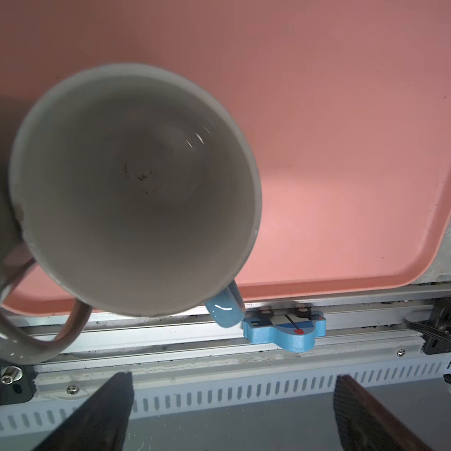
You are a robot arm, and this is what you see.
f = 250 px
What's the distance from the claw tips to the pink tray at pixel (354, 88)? Around 19.3 centimeters to the pink tray at pixel (354, 88).
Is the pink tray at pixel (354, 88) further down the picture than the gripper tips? No.
